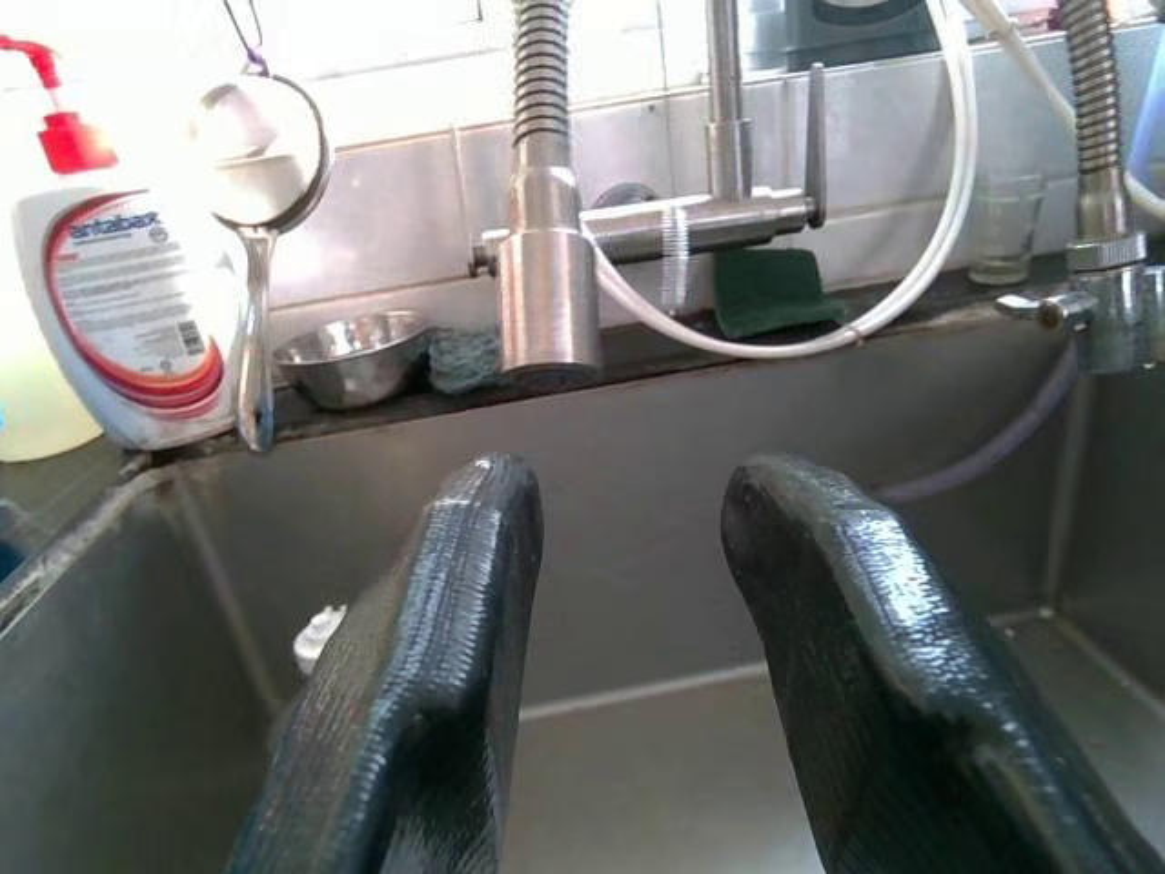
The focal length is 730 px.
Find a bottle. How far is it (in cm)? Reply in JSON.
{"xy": [131, 283], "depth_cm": 34.7}
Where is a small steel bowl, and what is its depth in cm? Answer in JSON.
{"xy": [354, 363], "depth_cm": 37.9}
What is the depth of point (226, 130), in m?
0.371
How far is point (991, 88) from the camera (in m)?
0.416
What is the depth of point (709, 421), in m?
0.408
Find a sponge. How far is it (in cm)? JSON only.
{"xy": [770, 290], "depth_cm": 42.3}
